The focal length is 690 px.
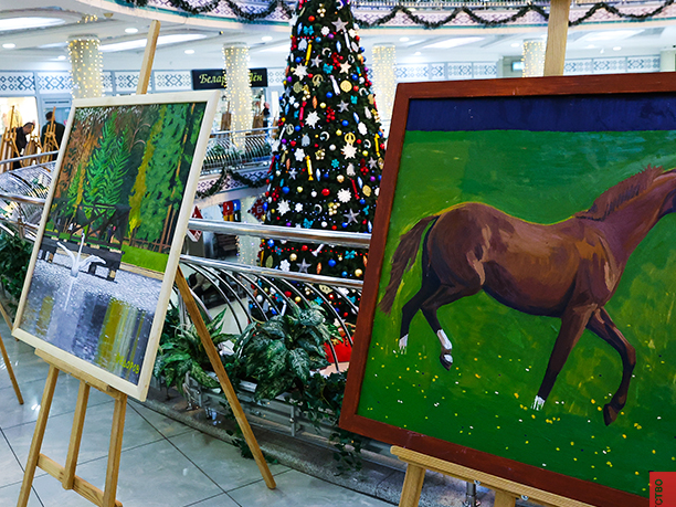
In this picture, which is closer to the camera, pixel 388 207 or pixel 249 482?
pixel 388 207

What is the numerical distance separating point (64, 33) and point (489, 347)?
14694 mm

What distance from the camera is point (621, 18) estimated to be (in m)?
19.3

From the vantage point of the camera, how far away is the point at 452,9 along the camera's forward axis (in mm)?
18321

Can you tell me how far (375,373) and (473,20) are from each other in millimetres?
18490

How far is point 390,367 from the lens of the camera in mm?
1637

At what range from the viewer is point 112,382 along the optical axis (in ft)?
6.34

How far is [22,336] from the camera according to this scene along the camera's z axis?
7.57ft

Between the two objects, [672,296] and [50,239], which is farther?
[50,239]

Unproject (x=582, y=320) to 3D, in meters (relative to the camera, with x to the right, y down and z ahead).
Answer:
(0.49, 0.13, 1.39)

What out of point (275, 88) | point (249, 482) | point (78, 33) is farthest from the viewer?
point (275, 88)

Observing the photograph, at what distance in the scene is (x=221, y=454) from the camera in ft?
9.61

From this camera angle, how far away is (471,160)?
158 cm

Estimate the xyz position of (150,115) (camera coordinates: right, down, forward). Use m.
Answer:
(-0.57, -0.42, 2.08)

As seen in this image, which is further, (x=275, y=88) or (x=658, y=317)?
(x=275, y=88)

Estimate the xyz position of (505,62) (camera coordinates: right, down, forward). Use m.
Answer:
(7.30, -8.35, 29.97)

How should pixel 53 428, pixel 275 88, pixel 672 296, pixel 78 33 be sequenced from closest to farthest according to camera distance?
pixel 672 296 → pixel 53 428 → pixel 78 33 → pixel 275 88

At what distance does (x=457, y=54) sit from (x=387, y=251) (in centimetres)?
2743

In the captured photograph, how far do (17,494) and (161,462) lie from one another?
0.56 metres

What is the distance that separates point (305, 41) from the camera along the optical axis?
5.03m

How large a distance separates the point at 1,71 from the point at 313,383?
18.9 m

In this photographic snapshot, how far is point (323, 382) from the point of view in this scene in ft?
8.96

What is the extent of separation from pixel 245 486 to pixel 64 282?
3.51ft
